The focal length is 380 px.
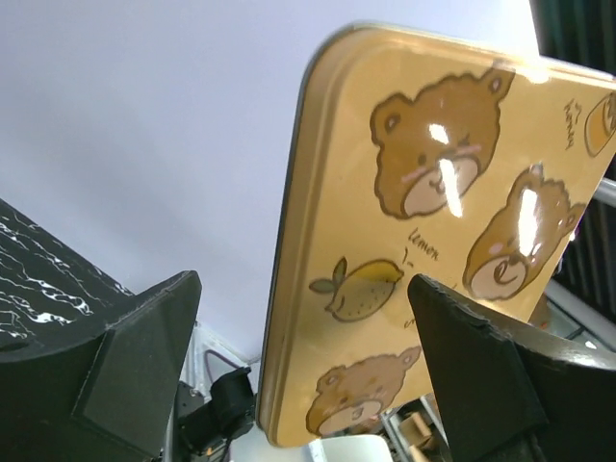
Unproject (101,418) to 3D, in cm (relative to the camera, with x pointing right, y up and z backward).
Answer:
(-4.5, -4.0, -8.0)

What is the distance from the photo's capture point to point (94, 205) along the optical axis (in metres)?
0.690

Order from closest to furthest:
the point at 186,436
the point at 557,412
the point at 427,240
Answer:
the point at 557,412 → the point at 427,240 → the point at 186,436

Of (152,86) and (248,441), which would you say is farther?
(248,441)

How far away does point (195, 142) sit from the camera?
69.1 centimetres

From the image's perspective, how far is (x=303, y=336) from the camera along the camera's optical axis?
0.139 meters

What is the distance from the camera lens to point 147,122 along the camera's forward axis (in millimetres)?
652

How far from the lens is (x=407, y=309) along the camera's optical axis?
0.163 meters

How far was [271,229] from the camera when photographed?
82.9cm

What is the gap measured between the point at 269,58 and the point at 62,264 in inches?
19.59

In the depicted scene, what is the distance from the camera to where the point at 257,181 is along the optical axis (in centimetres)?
76.3

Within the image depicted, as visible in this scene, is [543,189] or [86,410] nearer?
[86,410]

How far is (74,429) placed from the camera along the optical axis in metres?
0.071

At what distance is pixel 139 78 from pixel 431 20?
0.526 m

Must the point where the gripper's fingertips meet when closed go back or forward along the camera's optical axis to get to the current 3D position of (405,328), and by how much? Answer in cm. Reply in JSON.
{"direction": "forward", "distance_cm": 2.0}

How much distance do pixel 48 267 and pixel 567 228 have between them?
67.9cm

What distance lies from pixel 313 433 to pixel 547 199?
0.156 m

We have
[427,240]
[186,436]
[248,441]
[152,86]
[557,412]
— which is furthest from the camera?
[248,441]

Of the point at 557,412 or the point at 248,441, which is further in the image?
the point at 248,441

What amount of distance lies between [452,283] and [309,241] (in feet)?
0.277

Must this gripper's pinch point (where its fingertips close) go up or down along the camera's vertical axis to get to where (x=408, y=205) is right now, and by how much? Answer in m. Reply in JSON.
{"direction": "up", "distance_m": 0.030}

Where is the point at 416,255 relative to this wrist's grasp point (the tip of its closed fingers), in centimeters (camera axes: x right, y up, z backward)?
(4.4, 1.1, 0.2)

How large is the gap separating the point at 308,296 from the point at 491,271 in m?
0.103

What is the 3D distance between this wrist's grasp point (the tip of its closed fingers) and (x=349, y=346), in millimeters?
34

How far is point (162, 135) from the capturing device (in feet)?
2.192

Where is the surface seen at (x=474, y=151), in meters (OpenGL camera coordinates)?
(0.060, 0.030, -0.136)

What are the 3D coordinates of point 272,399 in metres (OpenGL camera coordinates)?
(-0.015, -0.067, -0.152)
